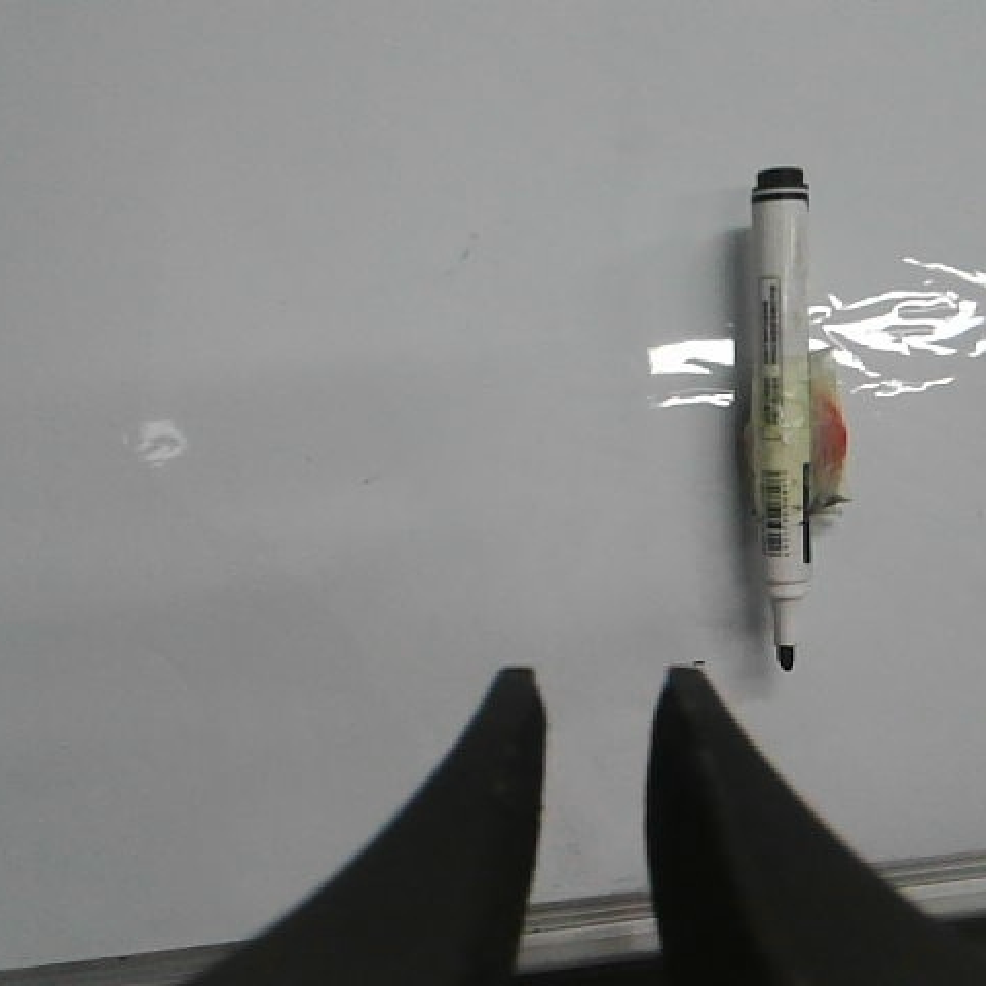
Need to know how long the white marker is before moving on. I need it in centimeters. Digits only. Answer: 13.6
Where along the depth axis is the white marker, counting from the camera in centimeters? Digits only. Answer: 27.0
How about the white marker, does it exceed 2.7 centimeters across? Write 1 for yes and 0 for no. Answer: 0
